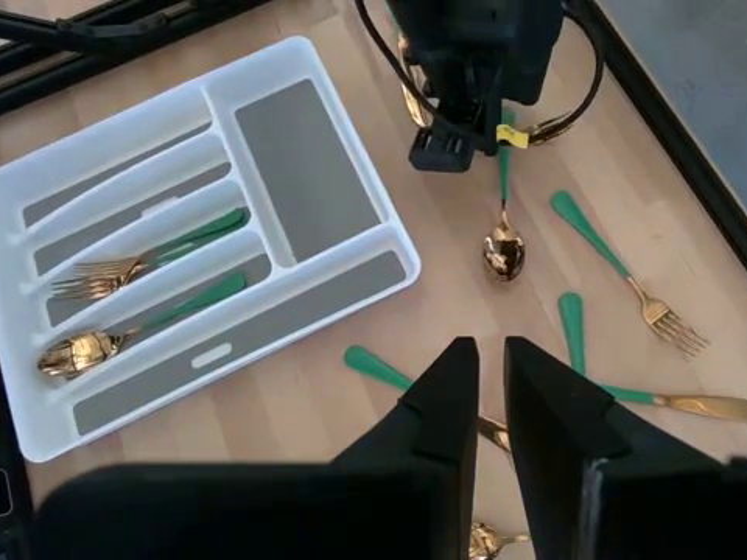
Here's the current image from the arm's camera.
Q1. If a hook dragged the knife at pixel [713, 408] horizontally until it reached the nearer side edge of the picture, would it move right or left? Return JSON.
A1. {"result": "right"}

Q2. Seen from the camera, would moving rightward make the gripper's sideways miss of the spoon at pixel [503, 248] worse? Return JSON.
A2. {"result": "no"}

Q3. A horizontal scan of the image sees the knife at pixel [713, 408] before the spoon at pixel [503, 248]. At which edge, right or left, does the scan finish? Return JSON.
A3. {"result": "left"}

Q4. If a horizontal line swept down the image from its top edge, which would it touch first, the knife at pixel [713, 408] or the fork at pixel [643, 296]? Return JSON.
A4. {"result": "the fork"}

